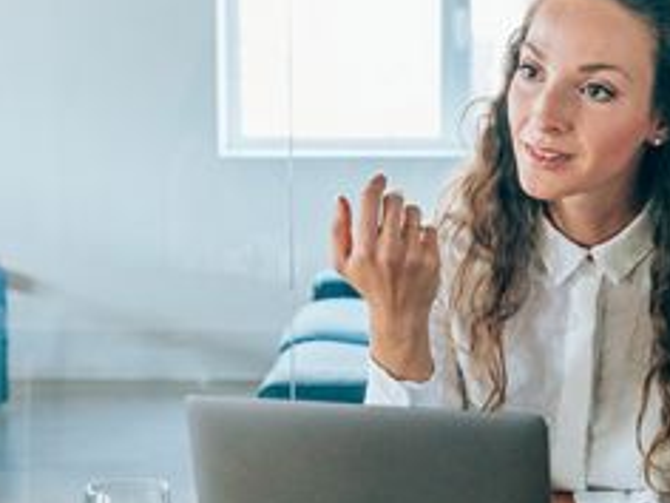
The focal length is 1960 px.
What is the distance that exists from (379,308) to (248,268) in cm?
182

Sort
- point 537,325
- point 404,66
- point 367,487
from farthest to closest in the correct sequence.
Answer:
point 404,66 → point 537,325 → point 367,487

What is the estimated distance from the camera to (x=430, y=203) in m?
3.58

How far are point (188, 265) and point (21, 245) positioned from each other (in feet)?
1.06

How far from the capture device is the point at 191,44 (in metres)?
3.59

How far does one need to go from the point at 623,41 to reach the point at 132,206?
1.78 meters

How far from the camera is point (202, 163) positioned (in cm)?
366

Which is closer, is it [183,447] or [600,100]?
[600,100]

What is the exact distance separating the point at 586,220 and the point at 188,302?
5.86 ft

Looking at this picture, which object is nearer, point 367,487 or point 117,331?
point 367,487

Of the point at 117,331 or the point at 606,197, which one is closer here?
the point at 606,197

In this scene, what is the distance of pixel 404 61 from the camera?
140 inches

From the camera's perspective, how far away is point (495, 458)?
1.55m

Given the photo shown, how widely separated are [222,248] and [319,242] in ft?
0.60

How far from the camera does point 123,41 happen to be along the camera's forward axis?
11.8ft

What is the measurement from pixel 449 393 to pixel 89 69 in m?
1.74

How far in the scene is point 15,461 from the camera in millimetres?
3879

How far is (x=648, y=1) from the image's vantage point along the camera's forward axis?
205 centimetres

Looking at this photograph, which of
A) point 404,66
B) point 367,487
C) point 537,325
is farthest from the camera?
point 404,66

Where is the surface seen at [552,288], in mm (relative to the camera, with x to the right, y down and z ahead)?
(228, 39, 2054)

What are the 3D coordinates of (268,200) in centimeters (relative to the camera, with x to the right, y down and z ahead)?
(-12, -10, 366)

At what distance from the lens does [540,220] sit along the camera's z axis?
2090mm

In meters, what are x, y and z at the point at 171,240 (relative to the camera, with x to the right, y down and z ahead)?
(-0.31, -0.02, 3.72)
